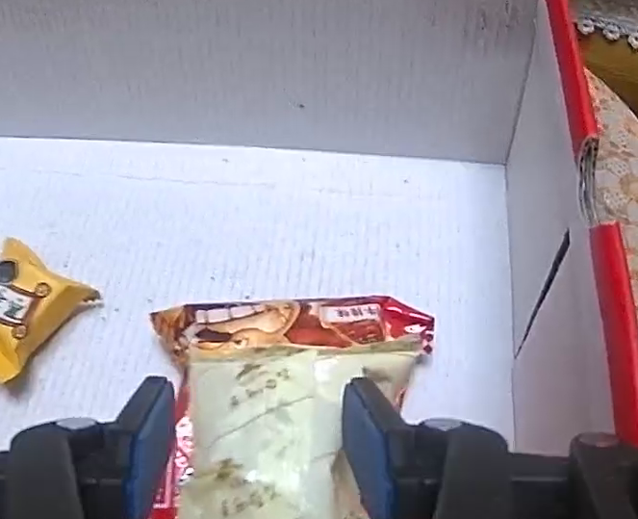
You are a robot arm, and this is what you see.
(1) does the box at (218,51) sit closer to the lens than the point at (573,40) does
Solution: No
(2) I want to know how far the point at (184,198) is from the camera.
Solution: Approximately 31.0 centimetres
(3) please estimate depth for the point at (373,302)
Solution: Approximately 24.3 centimetres
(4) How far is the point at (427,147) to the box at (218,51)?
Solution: Approximately 10.1 centimetres
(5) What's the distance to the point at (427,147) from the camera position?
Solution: Approximately 31.5 centimetres
